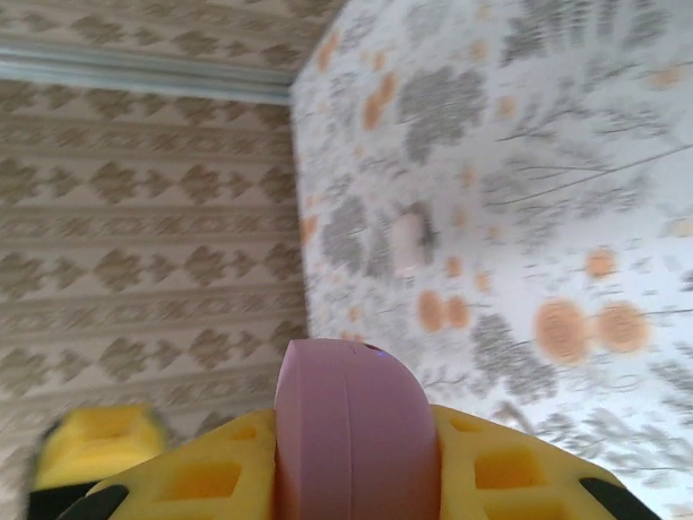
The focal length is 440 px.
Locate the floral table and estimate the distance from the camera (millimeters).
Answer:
(569, 162), 275 millimeters

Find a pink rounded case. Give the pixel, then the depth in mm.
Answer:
[354,412], 77 mm

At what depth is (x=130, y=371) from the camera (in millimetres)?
699

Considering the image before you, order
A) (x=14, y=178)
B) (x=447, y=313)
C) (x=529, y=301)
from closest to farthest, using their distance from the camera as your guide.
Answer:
(x=529, y=301), (x=447, y=313), (x=14, y=178)

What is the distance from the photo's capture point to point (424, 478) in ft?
0.245

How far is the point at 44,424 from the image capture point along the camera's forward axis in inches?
25.47

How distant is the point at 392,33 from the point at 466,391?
361 mm

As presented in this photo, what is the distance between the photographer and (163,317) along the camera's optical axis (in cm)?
72.5

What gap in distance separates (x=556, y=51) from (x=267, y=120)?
24.64 inches

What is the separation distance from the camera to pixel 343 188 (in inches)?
23.32

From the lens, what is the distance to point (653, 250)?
231 millimetres

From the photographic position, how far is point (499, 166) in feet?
1.083

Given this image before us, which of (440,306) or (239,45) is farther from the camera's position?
(239,45)

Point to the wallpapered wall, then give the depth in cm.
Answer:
(140,242), 72.0 cm

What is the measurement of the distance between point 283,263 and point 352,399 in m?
0.744

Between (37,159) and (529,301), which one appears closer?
(529,301)

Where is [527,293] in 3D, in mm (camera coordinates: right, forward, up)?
(128, 311, -24)

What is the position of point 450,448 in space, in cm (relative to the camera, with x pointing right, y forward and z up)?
(1.8, 7.5, -3.2)

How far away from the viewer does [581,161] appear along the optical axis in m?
0.267

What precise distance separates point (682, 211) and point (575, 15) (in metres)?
0.136
